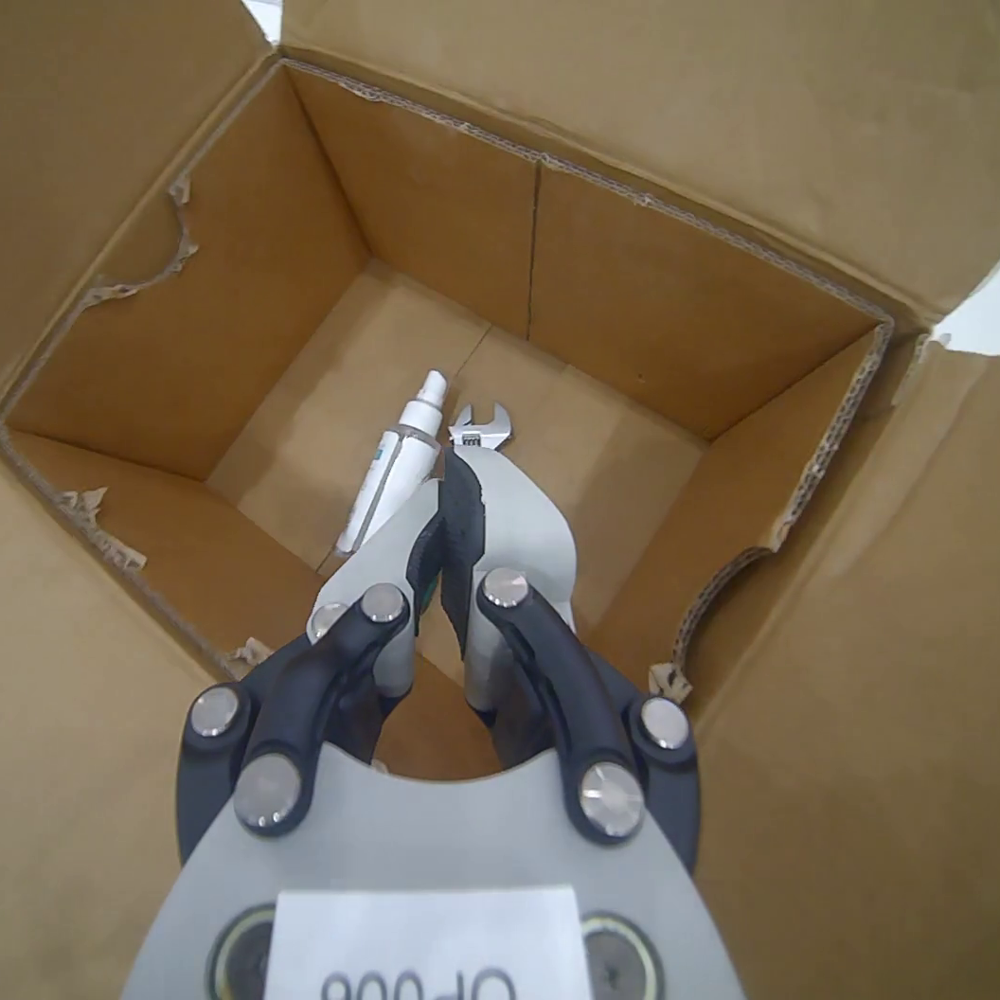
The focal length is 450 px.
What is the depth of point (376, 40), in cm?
17.7
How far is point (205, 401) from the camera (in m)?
0.296
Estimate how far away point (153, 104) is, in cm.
18.1
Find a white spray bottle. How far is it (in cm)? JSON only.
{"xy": [394, 462], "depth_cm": 28.8}
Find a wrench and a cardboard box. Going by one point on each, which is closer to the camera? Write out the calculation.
Wrench: pixel (479, 427), depth ≈ 31.0 cm
Cardboard box: pixel (694, 282), depth ≈ 18.0 cm
Depths: 18.0 < 31.0
Closer to the camera: cardboard box
